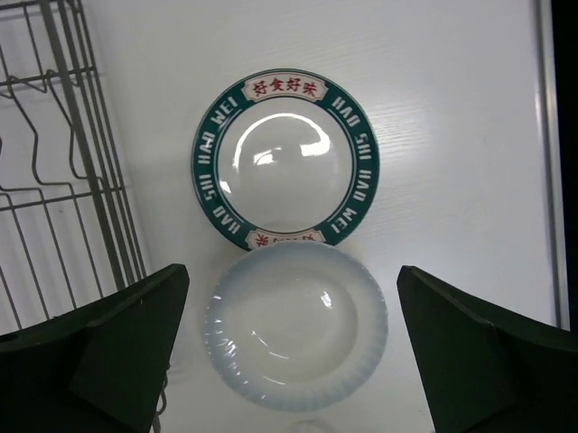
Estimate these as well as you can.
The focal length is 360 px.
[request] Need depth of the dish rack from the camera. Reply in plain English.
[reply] The depth is 35.8 cm.
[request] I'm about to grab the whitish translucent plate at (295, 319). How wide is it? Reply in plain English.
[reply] About 18.1 cm across.
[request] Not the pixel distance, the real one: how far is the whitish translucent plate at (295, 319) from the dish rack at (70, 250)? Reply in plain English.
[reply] I'd say 24.2 cm.
